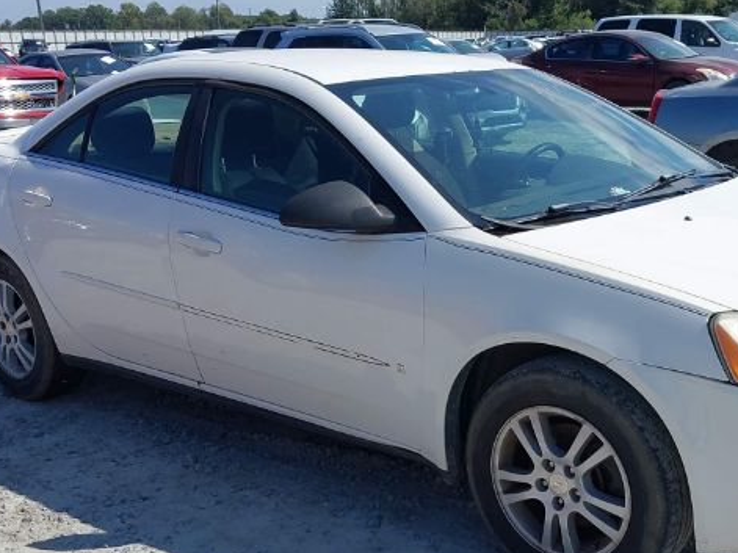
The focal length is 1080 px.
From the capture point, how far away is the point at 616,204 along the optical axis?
12.1ft

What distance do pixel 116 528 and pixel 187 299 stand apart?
90 centimetres

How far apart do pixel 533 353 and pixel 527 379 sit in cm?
12

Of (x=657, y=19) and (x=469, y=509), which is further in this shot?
(x=657, y=19)

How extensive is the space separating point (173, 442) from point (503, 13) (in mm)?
77687

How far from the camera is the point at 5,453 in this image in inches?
185

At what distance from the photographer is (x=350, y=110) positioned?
386cm

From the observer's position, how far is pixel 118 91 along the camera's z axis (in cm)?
480

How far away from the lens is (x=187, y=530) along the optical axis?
387cm

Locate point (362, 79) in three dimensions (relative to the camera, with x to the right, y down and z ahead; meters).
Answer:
(-0.02, -0.73, 4.09)

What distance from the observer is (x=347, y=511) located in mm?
3943

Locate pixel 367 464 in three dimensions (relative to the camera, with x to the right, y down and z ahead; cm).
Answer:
(-1, 76, 434)

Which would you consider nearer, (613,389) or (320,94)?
(613,389)

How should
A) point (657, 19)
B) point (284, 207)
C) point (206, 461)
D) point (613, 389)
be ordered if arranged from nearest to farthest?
point (613, 389) → point (284, 207) → point (206, 461) → point (657, 19)

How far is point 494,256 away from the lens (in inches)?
130

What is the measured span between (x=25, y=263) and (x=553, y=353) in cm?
278

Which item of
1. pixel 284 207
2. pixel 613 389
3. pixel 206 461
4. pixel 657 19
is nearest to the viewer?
pixel 613 389

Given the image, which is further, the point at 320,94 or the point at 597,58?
the point at 597,58

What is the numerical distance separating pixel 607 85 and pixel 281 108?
15.6 metres

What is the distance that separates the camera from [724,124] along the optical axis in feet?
24.9

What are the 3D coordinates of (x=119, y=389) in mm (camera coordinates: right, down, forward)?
(-1220, 559, 5417)

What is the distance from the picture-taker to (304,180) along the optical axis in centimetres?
394

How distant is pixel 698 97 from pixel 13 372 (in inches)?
203
